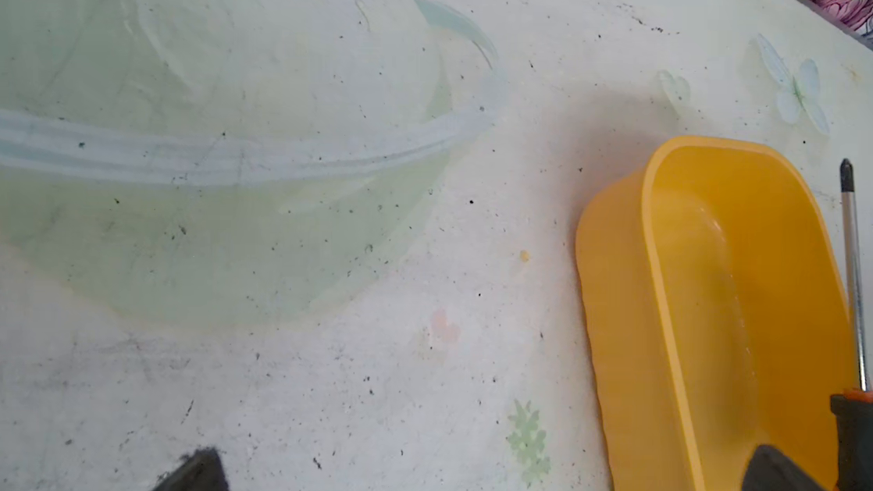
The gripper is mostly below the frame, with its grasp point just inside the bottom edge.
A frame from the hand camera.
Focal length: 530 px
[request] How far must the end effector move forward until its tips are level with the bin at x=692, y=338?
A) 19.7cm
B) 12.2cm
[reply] A) 19.7cm
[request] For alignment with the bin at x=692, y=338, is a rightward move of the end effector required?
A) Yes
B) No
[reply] A) Yes
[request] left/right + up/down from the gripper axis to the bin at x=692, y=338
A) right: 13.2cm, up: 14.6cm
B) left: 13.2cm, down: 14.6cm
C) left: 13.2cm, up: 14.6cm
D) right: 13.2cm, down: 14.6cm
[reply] D) right: 13.2cm, down: 14.6cm
